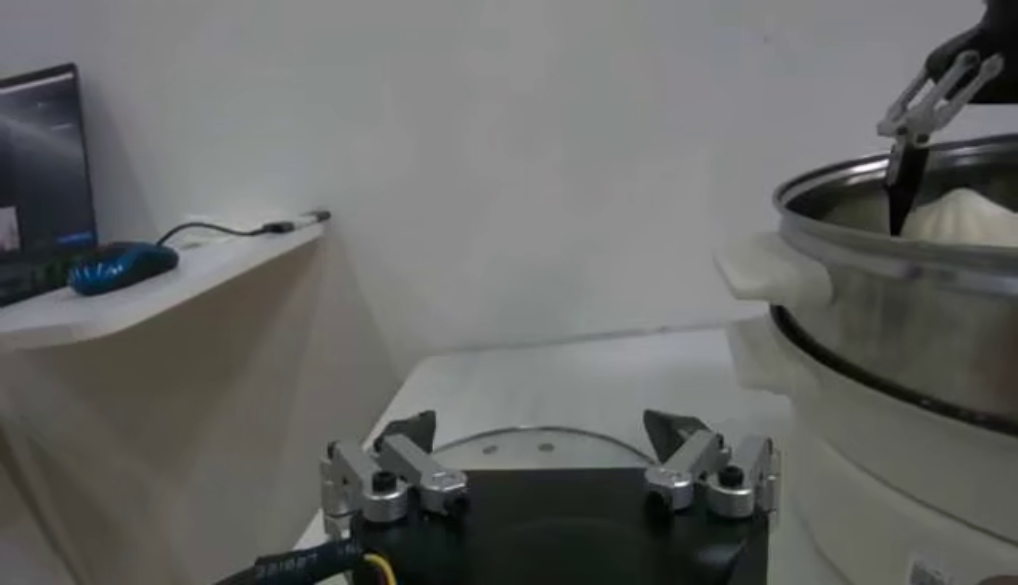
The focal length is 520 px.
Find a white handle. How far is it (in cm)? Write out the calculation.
Location: (769, 272)
Edges: (718, 269), (826, 269)
Span in the image = 826 - 718 = 108 px
Real span ≈ 5.5 cm
Depth = focal length × real span / span in the image = 520 × 5.5 / 108 = 26.5 cm
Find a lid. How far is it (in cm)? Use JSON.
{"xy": [538, 447], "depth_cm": 47.3}
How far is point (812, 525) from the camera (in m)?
0.33
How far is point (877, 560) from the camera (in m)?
0.27
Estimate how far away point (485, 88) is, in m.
0.61
